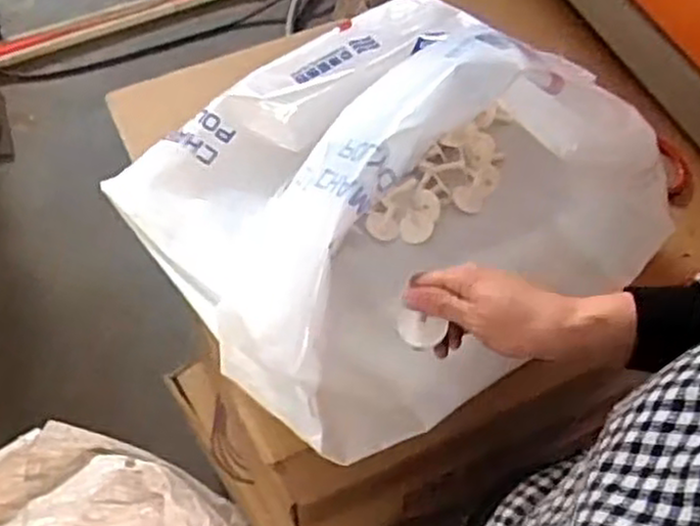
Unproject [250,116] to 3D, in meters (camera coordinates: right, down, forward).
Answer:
(-0.104, -0.154, 0.828)

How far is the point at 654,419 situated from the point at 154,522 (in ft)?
2.63

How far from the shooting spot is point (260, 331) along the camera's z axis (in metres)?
0.60

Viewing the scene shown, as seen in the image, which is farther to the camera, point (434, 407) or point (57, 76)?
point (57, 76)

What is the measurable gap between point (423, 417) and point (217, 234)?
0.28 meters

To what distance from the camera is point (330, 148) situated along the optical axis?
61.2 cm

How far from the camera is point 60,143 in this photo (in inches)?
90.06

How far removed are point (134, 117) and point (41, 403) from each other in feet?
3.65

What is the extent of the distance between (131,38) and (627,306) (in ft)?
7.78

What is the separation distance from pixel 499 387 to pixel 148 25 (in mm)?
2261

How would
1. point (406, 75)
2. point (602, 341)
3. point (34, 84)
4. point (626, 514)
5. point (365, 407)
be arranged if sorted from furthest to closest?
point (34, 84) > point (365, 407) > point (406, 75) > point (602, 341) > point (626, 514)

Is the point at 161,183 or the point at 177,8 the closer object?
the point at 161,183

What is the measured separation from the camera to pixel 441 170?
835mm

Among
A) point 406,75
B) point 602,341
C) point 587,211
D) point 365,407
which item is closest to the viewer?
point 602,341

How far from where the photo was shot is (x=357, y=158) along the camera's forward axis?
0.58 m

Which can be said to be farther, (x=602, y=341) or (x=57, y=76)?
(x=57, y=76)

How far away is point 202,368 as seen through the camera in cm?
113.7

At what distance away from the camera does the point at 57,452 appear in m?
1.04

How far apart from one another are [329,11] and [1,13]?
1082 millimetres

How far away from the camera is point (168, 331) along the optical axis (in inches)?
82.05

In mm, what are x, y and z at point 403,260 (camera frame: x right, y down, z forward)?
(55, -3, 811)

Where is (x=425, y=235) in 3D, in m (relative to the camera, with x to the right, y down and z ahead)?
(0.079, -0.028, 0.813)

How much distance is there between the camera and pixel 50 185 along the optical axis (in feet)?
7.16
